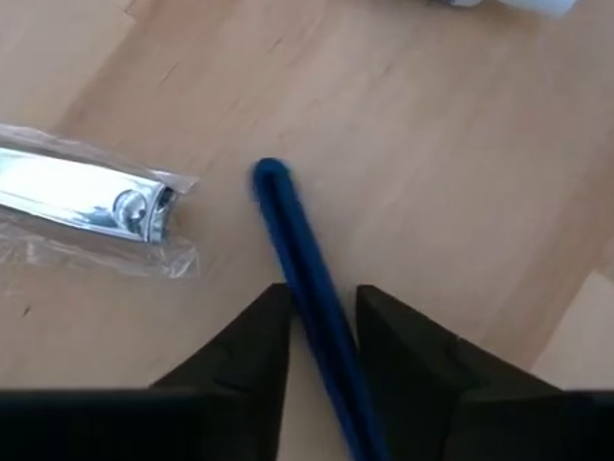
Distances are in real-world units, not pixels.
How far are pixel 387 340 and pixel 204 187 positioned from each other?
2.36 inches

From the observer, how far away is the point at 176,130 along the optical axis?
0.11 metres

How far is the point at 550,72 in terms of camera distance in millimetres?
118

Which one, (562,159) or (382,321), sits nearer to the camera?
(382,321)

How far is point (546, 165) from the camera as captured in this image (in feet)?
0.38

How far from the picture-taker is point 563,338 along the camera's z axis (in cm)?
11.3

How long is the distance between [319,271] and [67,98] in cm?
8.0

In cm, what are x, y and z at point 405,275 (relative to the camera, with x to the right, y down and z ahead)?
(2.5, 1.2, 11.2)

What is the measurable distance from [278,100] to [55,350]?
0.09m

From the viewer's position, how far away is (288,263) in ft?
0.35

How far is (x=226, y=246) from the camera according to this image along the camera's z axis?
110 mm

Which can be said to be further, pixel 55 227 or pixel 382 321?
pixel 55 227

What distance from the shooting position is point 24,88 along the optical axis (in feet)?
0.36

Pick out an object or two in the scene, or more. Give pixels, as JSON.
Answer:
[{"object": "clear packet", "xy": [14, 186]}]

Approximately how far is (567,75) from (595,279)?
0.178 ft

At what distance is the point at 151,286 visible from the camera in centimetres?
10.8

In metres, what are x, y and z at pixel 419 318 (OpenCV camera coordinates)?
(0.022, 0.017, 0.085)

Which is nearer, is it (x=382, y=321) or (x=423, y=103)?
(x=382, y=321)
